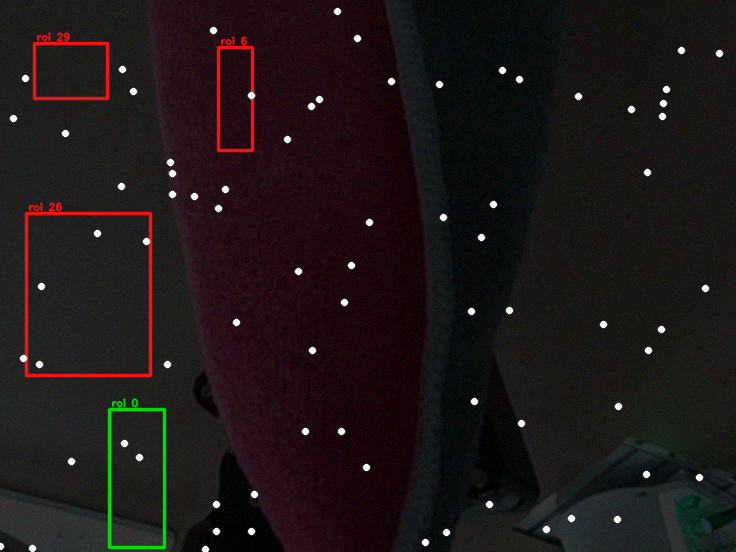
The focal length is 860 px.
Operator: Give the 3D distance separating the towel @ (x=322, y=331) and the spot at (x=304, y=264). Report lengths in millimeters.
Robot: 15
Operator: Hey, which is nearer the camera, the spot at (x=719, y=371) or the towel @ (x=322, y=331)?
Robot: towel @ (x=322, y=331)
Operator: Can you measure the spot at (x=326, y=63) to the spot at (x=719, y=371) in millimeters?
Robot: 589
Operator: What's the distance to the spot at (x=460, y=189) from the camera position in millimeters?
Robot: 163
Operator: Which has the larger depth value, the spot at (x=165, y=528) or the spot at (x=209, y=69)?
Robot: spot at (x=165, y=528)
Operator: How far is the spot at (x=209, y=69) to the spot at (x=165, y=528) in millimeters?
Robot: 815
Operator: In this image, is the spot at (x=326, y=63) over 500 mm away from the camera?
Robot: no
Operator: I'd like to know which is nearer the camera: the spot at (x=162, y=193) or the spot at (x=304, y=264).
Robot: spot at (x=304, y=264)
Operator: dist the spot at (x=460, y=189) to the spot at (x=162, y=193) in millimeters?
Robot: 466
